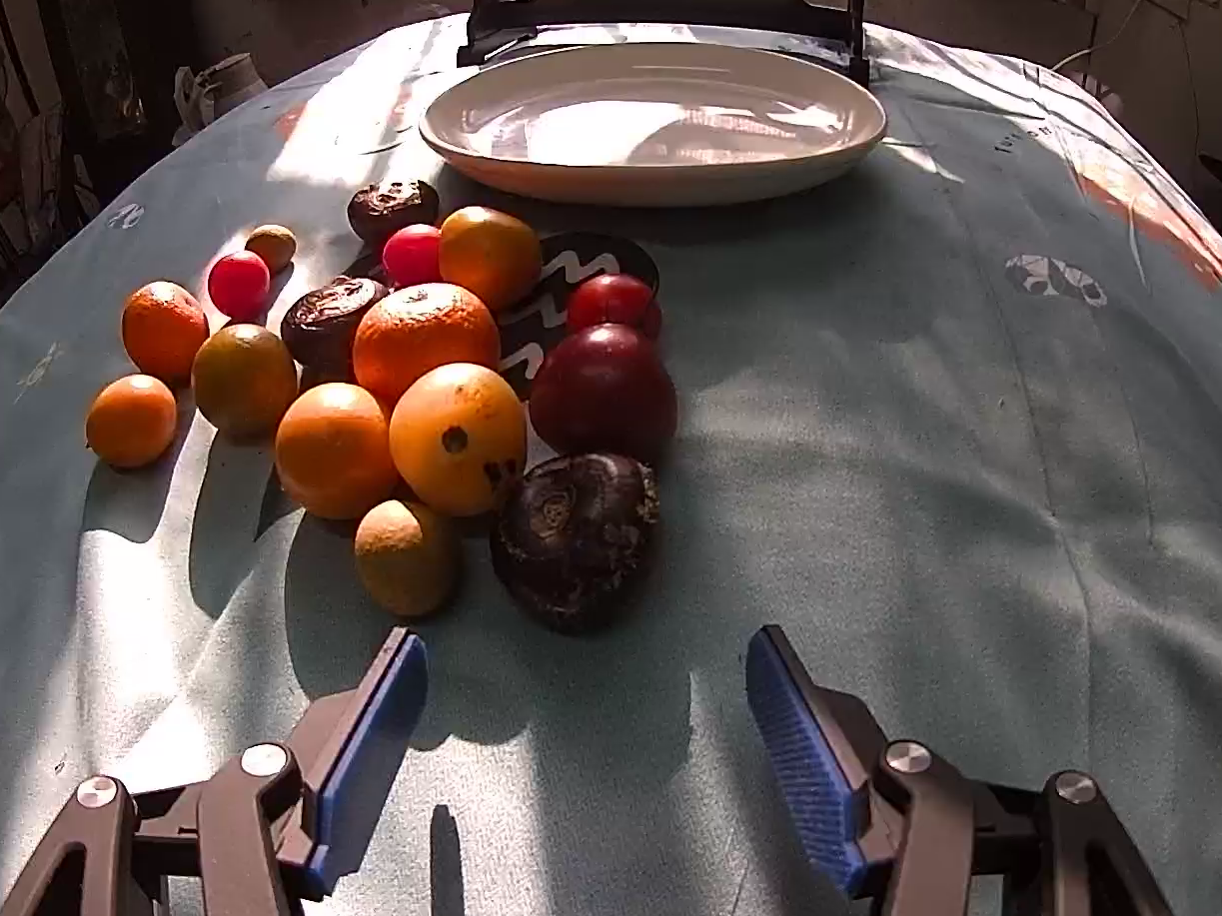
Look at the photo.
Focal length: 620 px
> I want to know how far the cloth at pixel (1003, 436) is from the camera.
16.4 centimeters
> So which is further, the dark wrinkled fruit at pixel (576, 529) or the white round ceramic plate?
the white round ceramic plate
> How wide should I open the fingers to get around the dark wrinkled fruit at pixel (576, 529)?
3.6 centimeters
